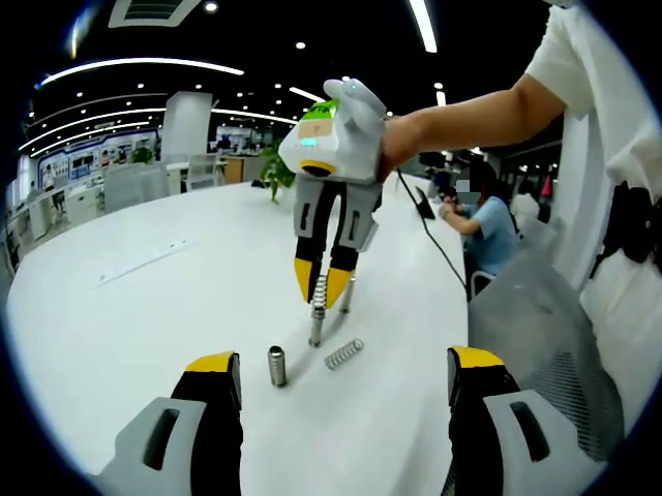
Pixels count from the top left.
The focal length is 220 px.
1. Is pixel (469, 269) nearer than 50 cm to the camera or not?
nope
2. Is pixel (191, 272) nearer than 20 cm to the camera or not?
nope
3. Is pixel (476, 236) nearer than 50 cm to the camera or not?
nope
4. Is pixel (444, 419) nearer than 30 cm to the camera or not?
yep
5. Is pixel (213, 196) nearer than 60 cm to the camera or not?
nope
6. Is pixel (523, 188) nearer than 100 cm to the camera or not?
nope
